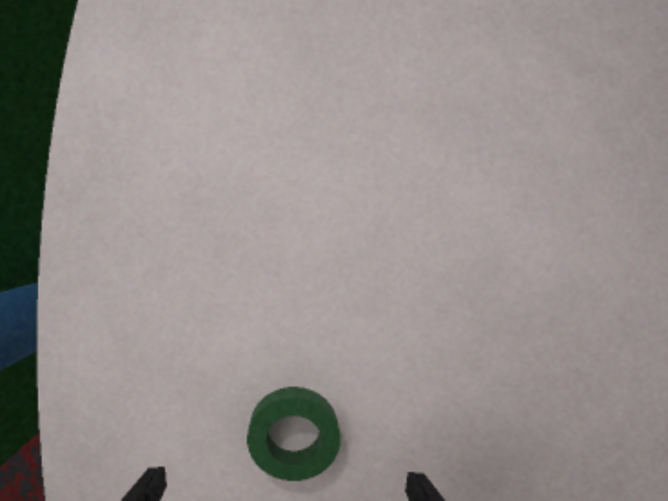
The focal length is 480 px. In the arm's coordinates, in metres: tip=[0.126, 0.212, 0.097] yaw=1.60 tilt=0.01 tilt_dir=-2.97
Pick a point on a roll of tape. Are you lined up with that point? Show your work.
Roll of tape: at (293, 458)
Spot straight below the gripper: (289, 366)
Error right in the image ~ 0.003 m
Error up in the image ~ -0.056 m
Image right, in the arm's axes = (cos(yaw), sin(yaw)) = (cos(1.60), sin(1.60)) = (-0.029, 1.000)
Image up, in the arm's axes = (-sin(yaw), cos(yaw)) = (-1.000, -0.029)
Move = error right * image right + error up * image up = 0.003 * (-0.029, 1.000) + (-0.056) * (-1.000, -0.029) = (0.056, 0.005) m
New position = tip + move = (0.126, 0.212) + (0.056, 0.005) = (0.182, 0.217) m
Length of the move = sqrt(0.056**2 + 0.005**2) = 0.056 m
Lined up (within 0.02 m)? 0.056 >= 0.02, so no
